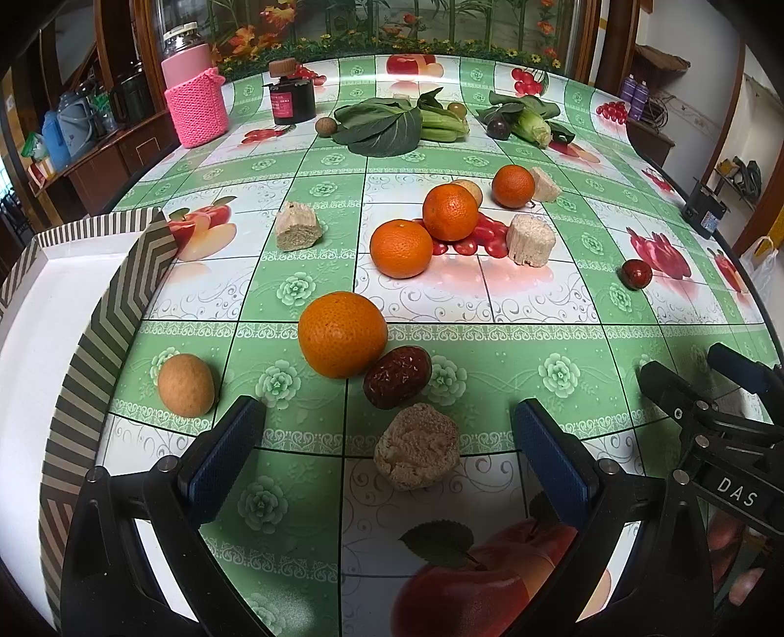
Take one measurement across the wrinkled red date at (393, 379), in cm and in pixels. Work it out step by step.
Physical span ≈ 2.8 cm
Edge pixels: (367, 397), (429, 356)
Apparent span = sqrt((429 - 367)^2 + (397 - 356)^2) = 74 px
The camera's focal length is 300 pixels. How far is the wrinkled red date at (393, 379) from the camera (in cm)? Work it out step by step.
Depth = focal length * physical span / apparent span = 300 * 2.8 / 74 = 11.4 cm
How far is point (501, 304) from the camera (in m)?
0.14
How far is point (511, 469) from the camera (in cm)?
9.9
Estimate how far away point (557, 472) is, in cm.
7.1
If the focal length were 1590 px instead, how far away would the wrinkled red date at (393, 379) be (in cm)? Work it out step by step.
Depth = focal length * physical span / apparent span = 1590 * 2.8 / 74 = 60.2 cm
